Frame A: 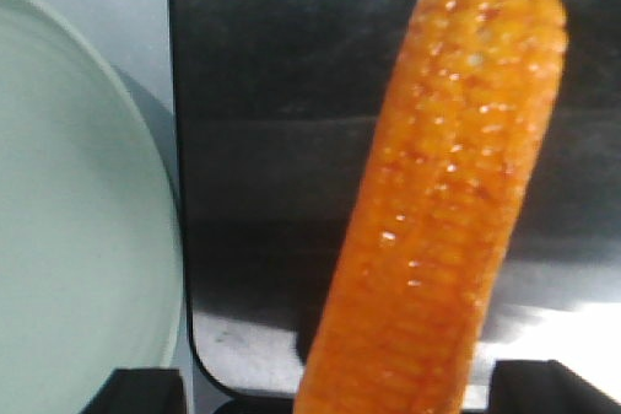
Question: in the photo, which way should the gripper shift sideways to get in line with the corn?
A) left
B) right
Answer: B)

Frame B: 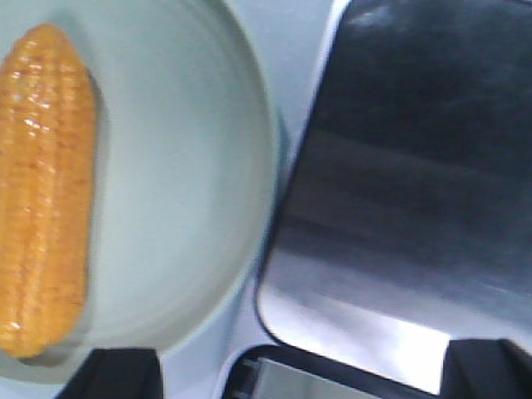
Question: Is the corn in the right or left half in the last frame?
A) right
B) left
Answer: B)

